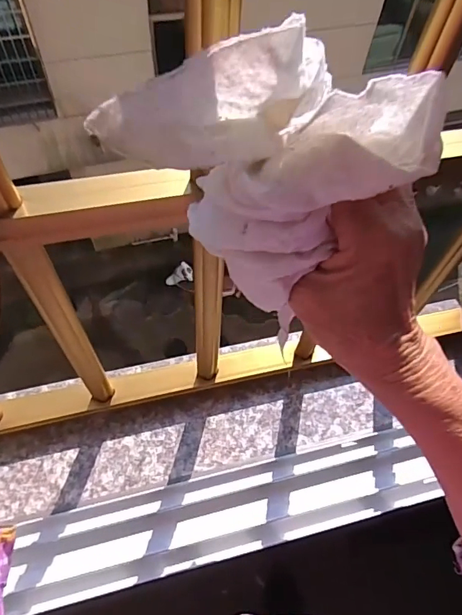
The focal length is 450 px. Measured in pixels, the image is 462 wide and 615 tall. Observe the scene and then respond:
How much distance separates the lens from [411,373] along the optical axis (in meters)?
0.23

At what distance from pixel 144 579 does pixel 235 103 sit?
1.407 feet

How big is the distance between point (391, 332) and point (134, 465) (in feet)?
1.23

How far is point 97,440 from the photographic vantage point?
520 mm

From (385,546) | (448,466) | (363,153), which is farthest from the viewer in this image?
(385,546)

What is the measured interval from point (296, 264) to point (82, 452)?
1.322 feet

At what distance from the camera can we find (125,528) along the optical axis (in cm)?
46.3

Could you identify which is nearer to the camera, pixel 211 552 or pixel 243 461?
pixel 211 552

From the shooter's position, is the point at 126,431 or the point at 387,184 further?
the point at 126,431

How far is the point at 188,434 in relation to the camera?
20.77 inches

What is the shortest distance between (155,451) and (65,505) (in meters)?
0.11

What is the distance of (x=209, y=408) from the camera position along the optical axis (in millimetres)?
546

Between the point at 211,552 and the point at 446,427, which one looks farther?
the point at 211,552

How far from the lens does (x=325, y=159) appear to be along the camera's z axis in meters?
0.18

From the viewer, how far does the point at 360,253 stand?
21.1 centimetres

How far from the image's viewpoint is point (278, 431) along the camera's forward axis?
531 mm

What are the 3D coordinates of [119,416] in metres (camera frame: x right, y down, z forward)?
(-0.134, 0.131, 0.539)

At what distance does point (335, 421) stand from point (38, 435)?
0.35 meters

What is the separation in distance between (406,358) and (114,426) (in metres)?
0.40

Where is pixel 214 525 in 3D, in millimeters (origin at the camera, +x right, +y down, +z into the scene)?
(-17, 224, 460)

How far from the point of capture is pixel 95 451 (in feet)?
1.68

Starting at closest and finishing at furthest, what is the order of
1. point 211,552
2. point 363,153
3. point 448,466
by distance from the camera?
point 363,153
point 448,466
point 211,552

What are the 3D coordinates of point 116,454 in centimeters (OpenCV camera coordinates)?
(-13.1, 16.8, 51.0)
